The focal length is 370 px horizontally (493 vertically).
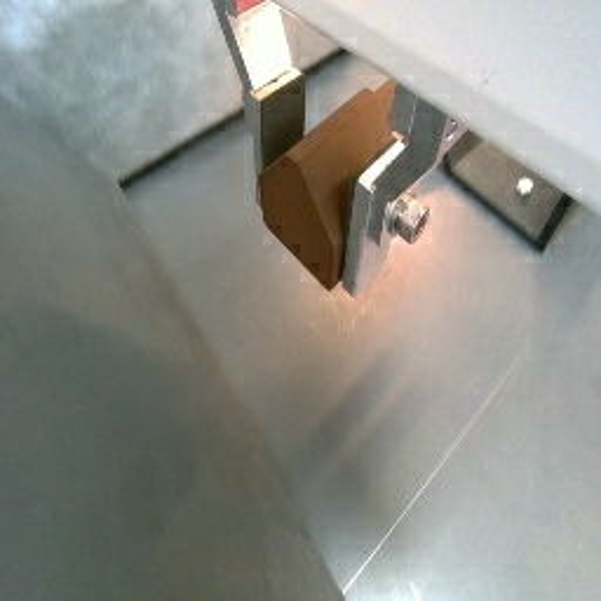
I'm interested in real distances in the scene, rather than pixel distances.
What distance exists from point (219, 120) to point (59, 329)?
0.20m

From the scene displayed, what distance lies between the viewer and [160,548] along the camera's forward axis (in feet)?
0.38

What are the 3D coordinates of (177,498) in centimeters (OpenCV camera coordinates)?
(-4.2, 5.3, 13.1)

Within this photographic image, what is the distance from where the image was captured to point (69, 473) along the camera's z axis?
11.0cm

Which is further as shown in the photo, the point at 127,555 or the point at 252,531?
the point at 252,531

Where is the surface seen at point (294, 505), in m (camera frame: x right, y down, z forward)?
(0.001, 0.073, 0.176)

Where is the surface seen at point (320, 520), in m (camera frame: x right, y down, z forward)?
(0.013, 0.078, 0.176)

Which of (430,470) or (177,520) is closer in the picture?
(177,520)

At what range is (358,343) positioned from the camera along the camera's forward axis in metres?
0.22

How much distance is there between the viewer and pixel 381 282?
0.24 m

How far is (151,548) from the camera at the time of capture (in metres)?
0.11

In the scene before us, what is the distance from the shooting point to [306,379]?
0.686 ft

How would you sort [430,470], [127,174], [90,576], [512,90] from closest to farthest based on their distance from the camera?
[512,90], [90,576], [430,470], [127,174]

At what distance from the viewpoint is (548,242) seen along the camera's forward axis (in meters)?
0.24

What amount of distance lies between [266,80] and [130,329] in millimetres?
105

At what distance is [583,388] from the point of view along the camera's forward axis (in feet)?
0.67

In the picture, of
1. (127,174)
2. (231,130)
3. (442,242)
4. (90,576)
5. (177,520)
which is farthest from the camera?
(231,130)

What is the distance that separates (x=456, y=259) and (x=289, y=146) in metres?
0.15

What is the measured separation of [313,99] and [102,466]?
0.29 meters

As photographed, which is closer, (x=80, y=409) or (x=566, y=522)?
(x=80, y=409)

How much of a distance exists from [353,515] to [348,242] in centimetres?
10.6

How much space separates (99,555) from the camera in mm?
101

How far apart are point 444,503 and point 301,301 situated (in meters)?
0.12
